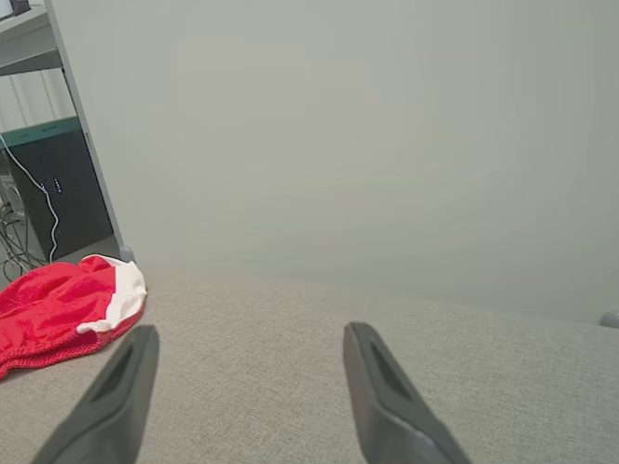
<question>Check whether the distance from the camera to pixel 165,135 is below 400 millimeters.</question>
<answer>No</answer>
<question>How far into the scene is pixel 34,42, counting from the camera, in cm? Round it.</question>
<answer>107 centimeters</answer>
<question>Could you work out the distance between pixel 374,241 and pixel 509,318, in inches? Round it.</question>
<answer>14 inches</answer>
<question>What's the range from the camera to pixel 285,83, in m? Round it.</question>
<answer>0.71 meters</answer>
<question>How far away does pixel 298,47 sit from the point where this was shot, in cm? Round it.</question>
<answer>68 centimeters</answer>
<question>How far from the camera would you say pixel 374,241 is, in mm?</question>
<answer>731 millimeters</answer>
